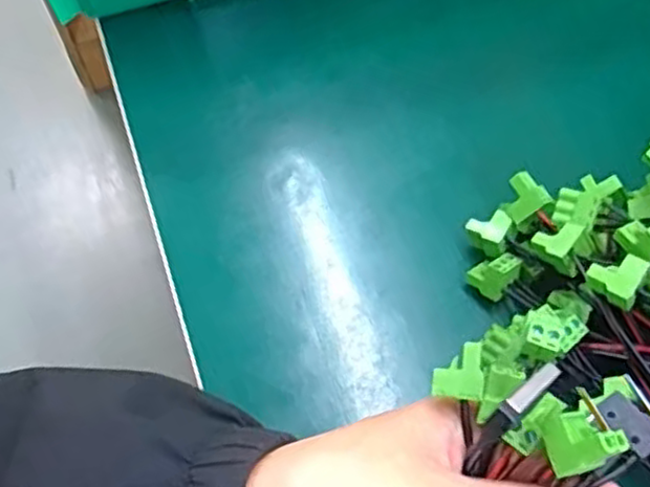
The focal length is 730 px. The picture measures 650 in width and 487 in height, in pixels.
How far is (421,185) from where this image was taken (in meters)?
0.359

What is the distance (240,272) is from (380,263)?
0.064 m

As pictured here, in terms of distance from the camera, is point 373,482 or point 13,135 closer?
point 373,482

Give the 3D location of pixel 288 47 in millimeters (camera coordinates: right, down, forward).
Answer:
(-18, -97, 384)

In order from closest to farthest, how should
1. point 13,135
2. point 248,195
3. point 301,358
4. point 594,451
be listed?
point 594,451, point 301,358, point 248,195, point 13,135

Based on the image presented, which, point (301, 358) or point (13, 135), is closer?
point (301, 358)

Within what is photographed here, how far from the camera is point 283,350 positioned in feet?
1.037

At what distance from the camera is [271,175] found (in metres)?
0.357

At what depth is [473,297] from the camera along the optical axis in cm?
32.7

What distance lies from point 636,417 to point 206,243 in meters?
0.201

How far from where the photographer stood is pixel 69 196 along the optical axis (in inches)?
50.67

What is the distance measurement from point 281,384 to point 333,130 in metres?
0.131

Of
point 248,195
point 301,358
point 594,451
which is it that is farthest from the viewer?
point 248,195

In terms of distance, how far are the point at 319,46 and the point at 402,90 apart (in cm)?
4.7

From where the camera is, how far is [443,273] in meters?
0.335

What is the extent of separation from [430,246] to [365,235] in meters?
0.030

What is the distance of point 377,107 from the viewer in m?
0.377

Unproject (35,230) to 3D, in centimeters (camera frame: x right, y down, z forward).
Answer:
(-49.8, -1.9, 126.5)

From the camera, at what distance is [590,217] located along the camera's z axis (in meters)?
0.298

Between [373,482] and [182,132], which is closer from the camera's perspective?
[373,482]

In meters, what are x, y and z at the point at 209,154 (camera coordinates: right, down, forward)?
(-0.056, -0.042, 0.360)

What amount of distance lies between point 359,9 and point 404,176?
96mm

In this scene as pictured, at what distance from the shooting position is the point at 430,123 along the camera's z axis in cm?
37.5
